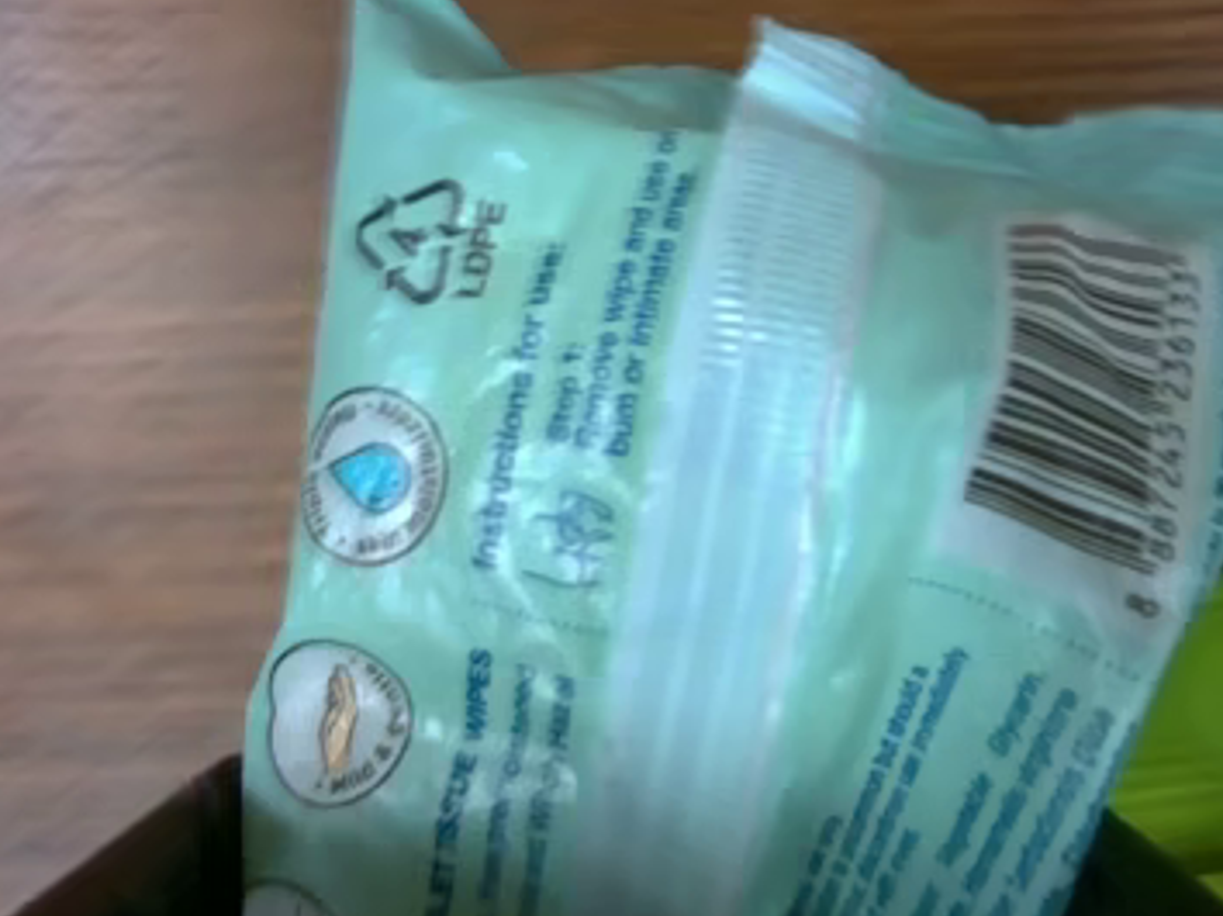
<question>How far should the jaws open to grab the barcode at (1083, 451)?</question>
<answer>1.2 cm</answer>
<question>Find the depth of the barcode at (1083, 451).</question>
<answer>7.2 cm</answer>
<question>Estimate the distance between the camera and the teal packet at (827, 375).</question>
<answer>7.3 cm</answer>
